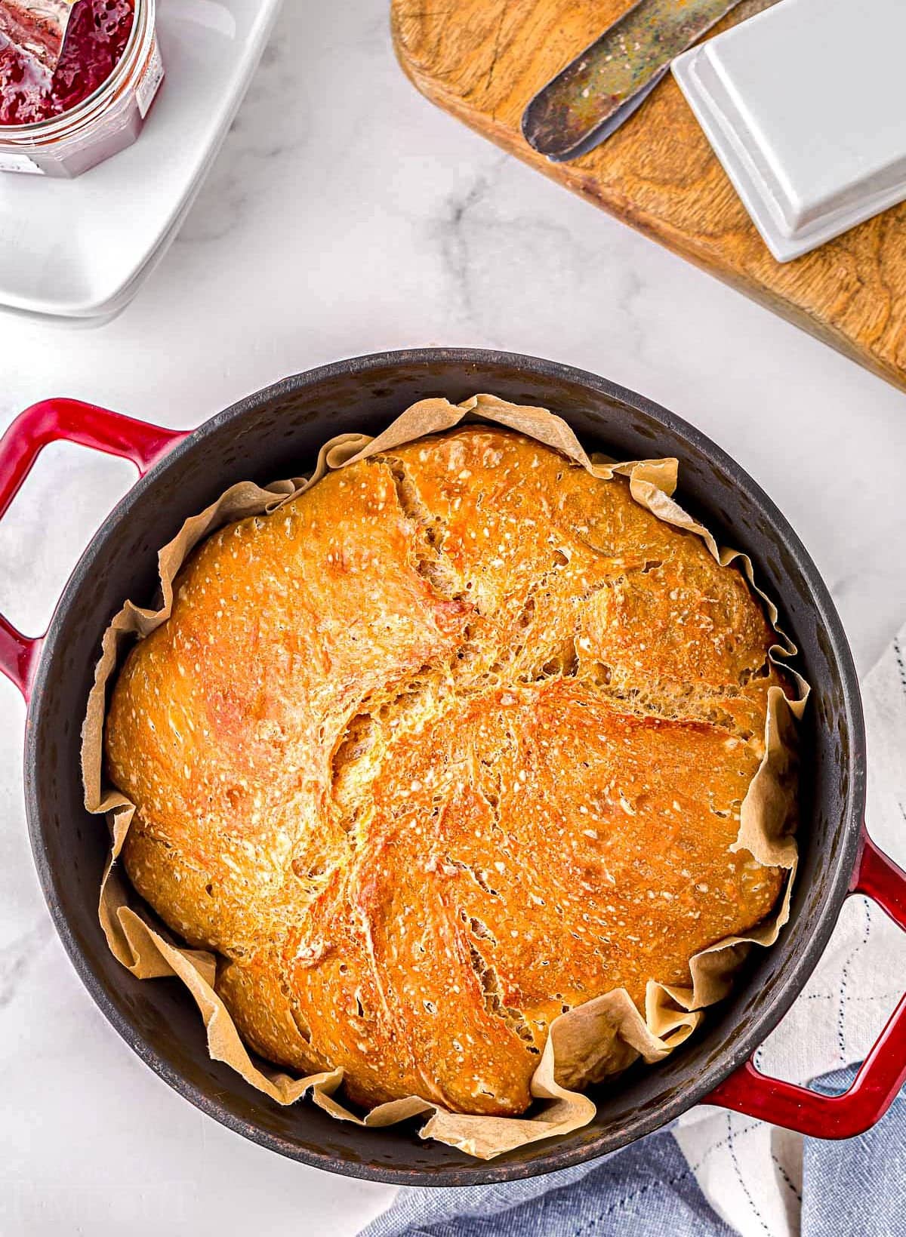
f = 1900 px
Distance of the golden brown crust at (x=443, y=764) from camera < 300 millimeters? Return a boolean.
false
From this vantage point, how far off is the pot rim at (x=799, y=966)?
568 millimeters
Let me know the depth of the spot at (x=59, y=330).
706 millimeters
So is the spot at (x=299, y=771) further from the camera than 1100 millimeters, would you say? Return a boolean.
false
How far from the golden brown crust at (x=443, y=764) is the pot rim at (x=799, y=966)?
123 millimeters
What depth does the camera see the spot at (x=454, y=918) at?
589 millimeters
